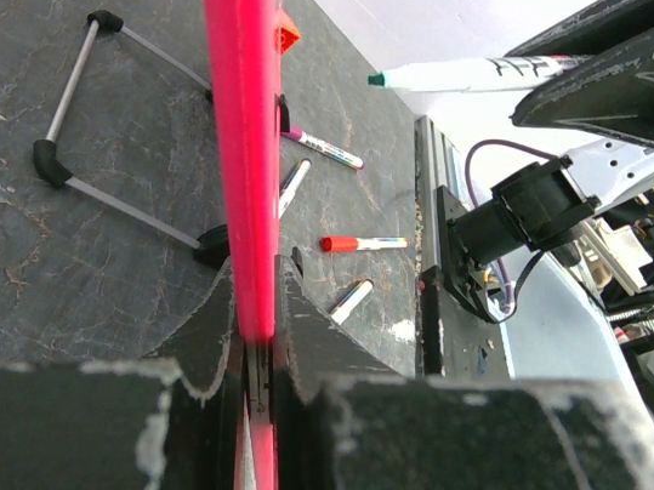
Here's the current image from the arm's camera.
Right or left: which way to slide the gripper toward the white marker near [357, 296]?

right

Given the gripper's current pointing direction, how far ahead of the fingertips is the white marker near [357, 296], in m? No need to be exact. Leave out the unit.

0.11

